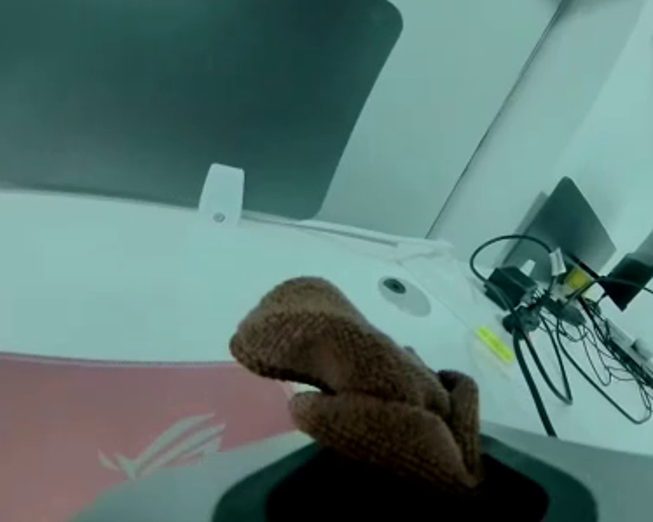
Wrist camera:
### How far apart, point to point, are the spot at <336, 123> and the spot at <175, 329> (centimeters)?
Close to 22 cm.

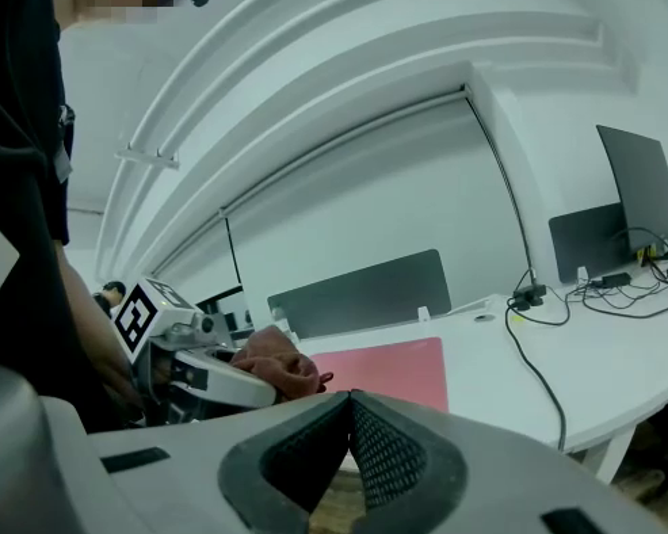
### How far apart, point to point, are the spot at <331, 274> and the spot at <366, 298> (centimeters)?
Close to 42 cm.

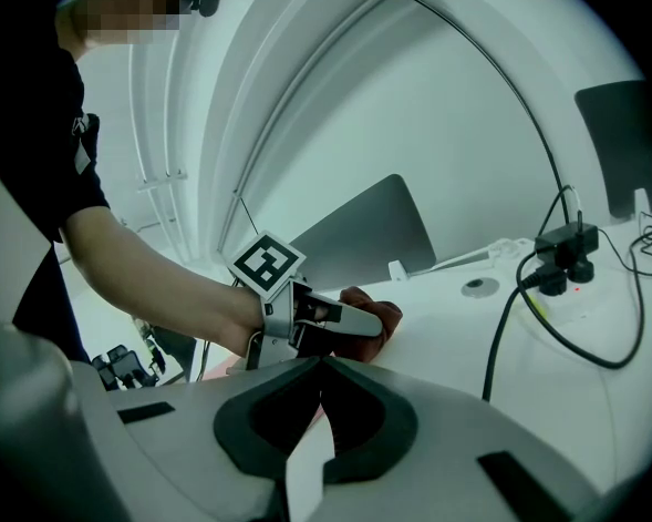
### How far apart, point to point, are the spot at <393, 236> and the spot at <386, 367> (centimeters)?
Close to 31 cm.

